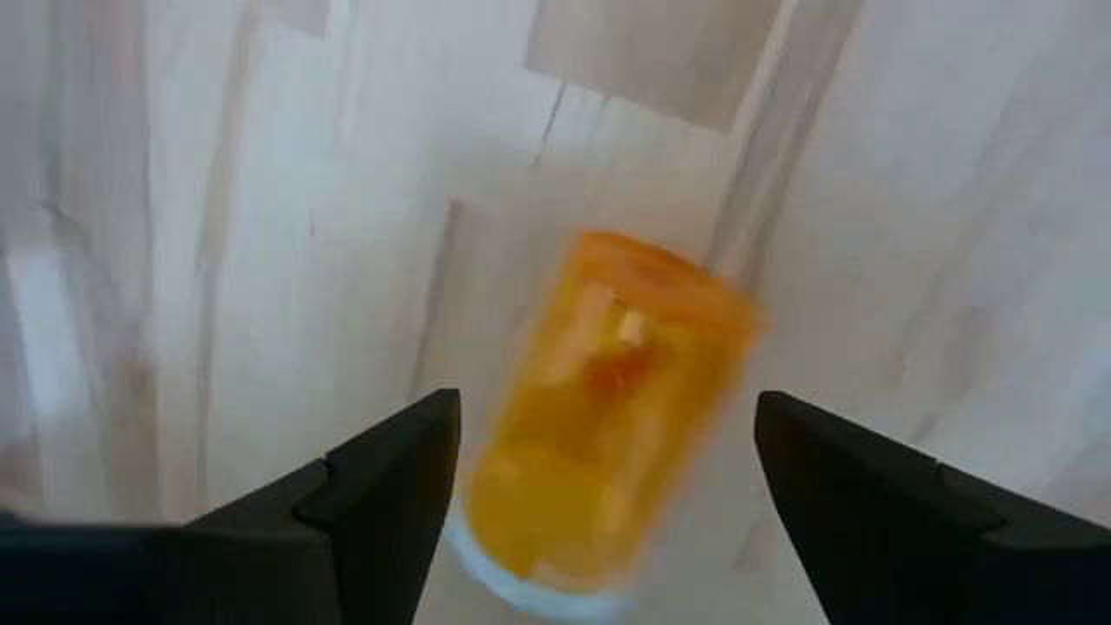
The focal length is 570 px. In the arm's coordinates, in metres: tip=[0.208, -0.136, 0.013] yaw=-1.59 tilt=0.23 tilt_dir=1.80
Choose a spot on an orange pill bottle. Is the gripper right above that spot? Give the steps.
Orange pill bottle: pixel (598, 408)
Where the gripper would land: (616, 388)
Offset right in the picture ≈ -0.004 m
Offset up in the picture ≈ -0.005 m
Picture right, in the arm's axes = (cos(yaw), sin(yaw)) = (cos(-1.59), sin(-1.59)) = (-0.019, -1.000)
Picture up, in the arm's axes = (-sin(yaw), cos(yaw)) = (1.000, -0.019)
Move = offset right × picture right + offset up × picture up = -0.004 × (-0.019, -1.000) + (-0.005) × (1.000, -0.019) = (-0.005, 0.004) m
New position = tip + move = (0.208, -0.136) + (-0.005, 0.004) = (0.203, -0.132) m
Length of the move = √((-0.005)² + 0.004²) = 0.006 m
Lined up (within 0.02 m)? 0.006 < 0.02, so yes
